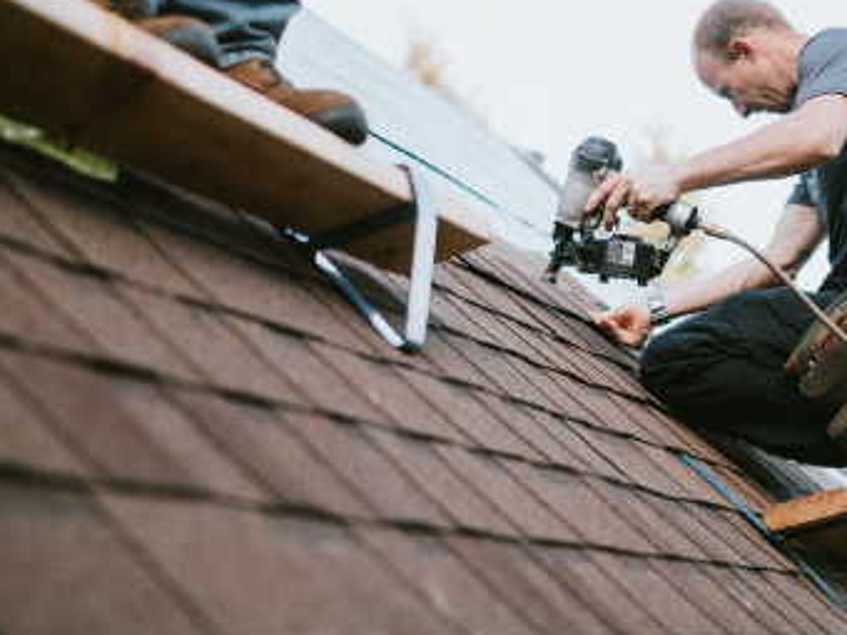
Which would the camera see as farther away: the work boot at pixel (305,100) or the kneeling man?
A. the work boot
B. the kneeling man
B. the kneeling man
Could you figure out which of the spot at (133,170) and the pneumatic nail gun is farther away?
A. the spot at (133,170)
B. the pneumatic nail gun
B. the pneumatic nail gun
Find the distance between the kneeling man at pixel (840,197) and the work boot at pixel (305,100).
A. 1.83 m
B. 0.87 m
A. 1.83 m
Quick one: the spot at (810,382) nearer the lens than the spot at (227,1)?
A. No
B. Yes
A. No
